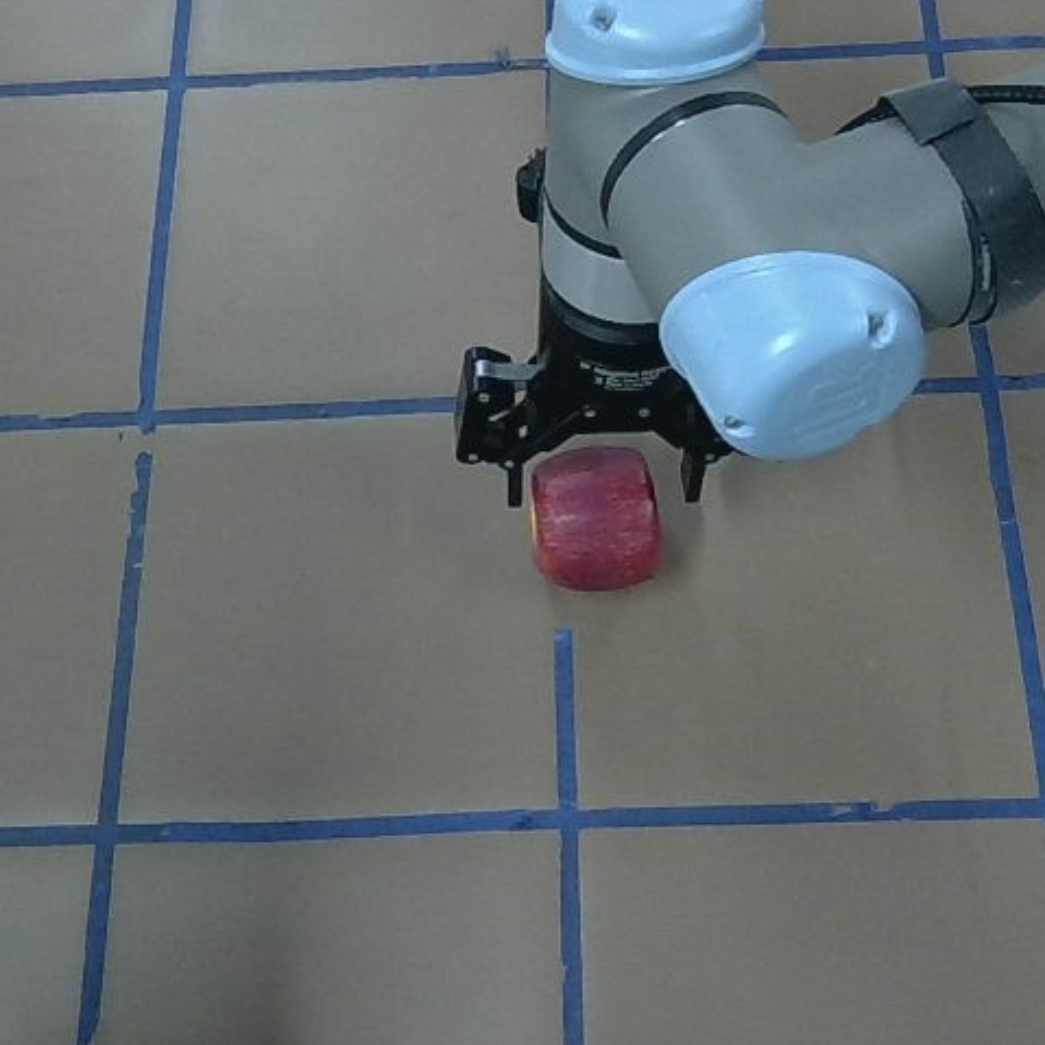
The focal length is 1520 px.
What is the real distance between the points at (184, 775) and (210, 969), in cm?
9.9
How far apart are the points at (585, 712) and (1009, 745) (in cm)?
22.0
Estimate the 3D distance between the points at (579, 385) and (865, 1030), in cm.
34.8
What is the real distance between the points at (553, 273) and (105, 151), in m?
0.455
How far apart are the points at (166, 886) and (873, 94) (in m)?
0.622
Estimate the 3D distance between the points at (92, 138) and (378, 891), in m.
0.511
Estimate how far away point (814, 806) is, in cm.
78.1
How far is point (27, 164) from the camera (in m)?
0.977
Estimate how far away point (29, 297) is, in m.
0.937
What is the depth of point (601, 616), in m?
0.829
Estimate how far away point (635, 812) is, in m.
0.785
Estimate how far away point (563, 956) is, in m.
0.759
